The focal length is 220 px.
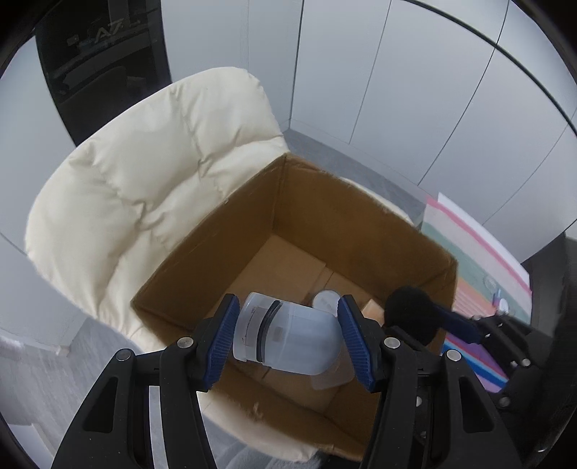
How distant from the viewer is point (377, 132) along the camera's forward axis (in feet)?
3.318

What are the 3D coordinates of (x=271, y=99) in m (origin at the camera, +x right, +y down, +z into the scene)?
(-0.084, -0.788, 1.021)

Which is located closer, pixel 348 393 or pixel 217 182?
pixel 348 393

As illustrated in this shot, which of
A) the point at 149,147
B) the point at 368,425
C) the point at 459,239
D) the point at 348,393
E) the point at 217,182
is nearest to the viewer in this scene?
the point at 368,425

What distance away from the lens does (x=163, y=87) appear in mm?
520

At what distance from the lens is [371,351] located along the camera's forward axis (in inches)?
2.73

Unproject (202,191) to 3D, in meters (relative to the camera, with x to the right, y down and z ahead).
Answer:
(-0.163, -0.101, 0.397)

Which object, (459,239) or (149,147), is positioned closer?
(149,147)

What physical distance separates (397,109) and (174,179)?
1.045 meters

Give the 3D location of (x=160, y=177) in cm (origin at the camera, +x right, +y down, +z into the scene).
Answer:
(-20.6, -10.9, 30.6)

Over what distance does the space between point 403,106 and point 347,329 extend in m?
1.131

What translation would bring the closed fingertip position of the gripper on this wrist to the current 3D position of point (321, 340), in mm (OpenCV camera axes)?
(17, 13, -28)

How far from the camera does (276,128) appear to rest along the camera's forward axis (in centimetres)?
41.4

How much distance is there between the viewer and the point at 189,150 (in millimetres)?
337

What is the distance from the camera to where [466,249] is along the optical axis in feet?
1.517

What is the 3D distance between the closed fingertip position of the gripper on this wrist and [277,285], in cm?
29.4

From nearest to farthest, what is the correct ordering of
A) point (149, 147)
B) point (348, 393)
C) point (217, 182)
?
point (149, 147) → point (348, 393) → point (217, 182)

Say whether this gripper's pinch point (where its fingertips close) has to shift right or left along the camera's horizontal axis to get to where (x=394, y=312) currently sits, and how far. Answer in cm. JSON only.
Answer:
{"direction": "right", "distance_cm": 8.4}

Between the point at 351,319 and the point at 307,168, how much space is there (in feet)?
0.809

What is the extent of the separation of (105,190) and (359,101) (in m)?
1.159

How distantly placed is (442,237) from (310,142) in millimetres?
1071

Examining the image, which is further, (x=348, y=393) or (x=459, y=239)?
(x=459, y=239)

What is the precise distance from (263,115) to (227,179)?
0.486ft

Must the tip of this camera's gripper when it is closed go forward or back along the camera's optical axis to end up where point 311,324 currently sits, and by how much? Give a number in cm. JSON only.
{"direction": "back", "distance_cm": 2.5}

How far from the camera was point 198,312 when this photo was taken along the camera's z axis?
1.096 feet

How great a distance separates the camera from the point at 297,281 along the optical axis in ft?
1.399

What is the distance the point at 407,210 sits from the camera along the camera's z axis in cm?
109.9
